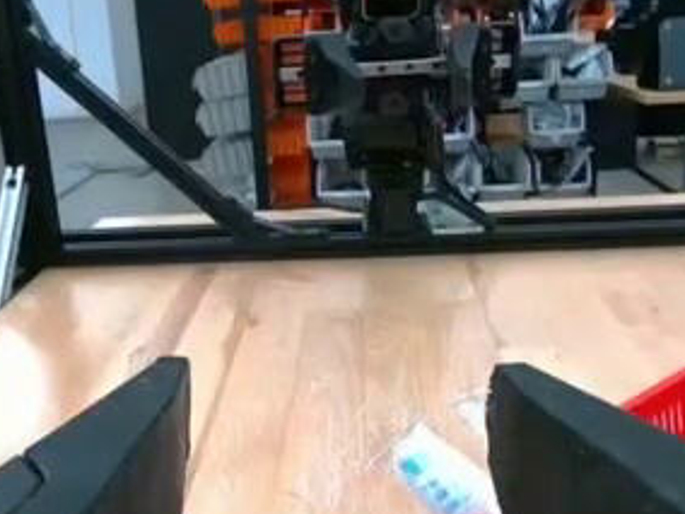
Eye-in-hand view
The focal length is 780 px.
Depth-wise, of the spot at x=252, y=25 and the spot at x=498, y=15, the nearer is the spot at x=498, y=15.
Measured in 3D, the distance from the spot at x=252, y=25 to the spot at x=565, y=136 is 1.05 m.
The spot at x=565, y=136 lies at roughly 2.23 m from the camera.
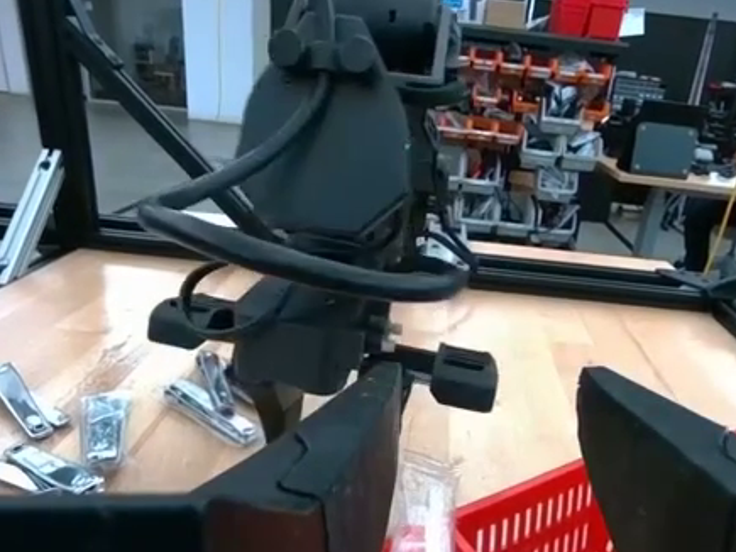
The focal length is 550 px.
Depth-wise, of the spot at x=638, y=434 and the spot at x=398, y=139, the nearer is the spot at x=638, y=434.
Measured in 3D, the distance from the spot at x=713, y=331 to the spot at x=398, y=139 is 0.49 m.
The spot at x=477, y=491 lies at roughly 0.31 m from the camera.
